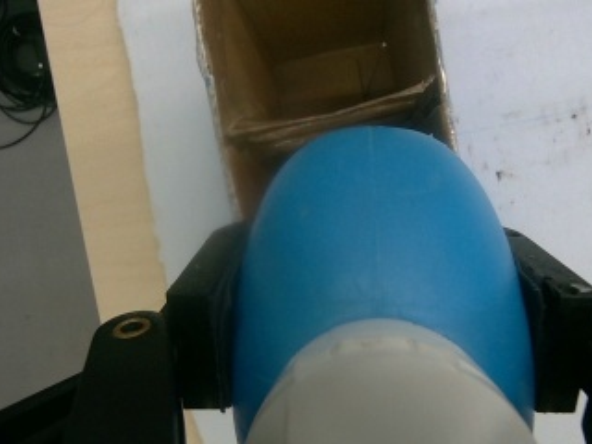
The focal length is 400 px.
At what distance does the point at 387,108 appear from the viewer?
19.6cm

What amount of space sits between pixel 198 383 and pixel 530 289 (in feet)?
0.221

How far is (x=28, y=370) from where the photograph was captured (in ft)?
3.662

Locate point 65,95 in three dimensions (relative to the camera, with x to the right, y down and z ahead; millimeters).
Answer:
(-221, -122, 398)

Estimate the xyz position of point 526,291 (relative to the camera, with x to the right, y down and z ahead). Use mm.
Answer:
(47, 14, 78)

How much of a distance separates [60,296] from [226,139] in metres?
1.095

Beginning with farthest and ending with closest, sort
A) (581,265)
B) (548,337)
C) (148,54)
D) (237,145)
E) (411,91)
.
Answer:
(148,54) > (581,265) > (237,145) > (411,91) > (548,337)

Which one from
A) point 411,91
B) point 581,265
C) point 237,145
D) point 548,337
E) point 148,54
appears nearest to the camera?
point 548,337

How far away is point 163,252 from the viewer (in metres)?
0.377

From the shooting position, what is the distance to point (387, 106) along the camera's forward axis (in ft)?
0.635

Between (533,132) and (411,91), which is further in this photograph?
(533,132)

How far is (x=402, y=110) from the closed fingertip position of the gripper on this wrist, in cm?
11.4

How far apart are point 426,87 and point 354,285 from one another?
13.5cm

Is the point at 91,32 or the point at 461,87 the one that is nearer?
the point at 461,87

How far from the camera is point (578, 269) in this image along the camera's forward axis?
31.5 cm

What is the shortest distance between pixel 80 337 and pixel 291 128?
1.097 meters

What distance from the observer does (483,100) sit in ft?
1.060

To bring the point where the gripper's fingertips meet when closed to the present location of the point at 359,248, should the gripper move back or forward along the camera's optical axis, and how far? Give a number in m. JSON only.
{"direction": "back", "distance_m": 0.040}

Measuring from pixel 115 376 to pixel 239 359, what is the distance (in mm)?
23

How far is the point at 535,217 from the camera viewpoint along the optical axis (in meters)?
0.319

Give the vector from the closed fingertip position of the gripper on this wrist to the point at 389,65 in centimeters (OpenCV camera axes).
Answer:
(6.0, -13.7, 21.7)

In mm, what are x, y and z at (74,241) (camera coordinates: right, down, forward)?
(-571, 50, 1073)

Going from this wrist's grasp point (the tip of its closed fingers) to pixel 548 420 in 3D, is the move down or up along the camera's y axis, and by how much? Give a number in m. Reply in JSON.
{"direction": "down", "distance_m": 0.161}

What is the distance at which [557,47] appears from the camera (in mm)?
313

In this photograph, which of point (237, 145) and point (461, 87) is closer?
point (237, 145)

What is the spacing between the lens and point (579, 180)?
12.31 inches

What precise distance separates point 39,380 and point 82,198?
3.181 ft
